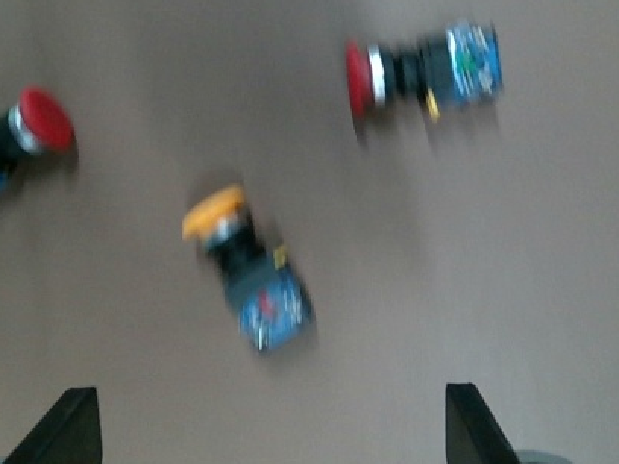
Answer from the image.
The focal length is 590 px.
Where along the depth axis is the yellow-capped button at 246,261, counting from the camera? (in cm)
Roughly 30.5cm.
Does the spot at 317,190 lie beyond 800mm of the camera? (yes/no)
no
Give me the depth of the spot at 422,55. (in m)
It's roughly 0.294m from the lens.
